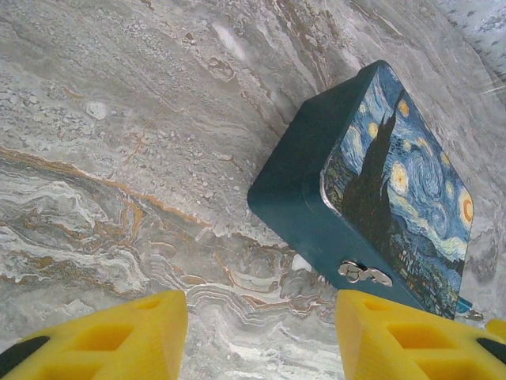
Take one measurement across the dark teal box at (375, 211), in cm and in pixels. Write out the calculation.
Actual size ≈ 14.9 cm
Edge pixels: (303, 257), (451, 164)
Apparent size = √((451 − 303)² + (257 − 164)²) = 175 px
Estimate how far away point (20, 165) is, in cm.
14.9
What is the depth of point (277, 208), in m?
0.203
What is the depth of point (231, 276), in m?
0.211
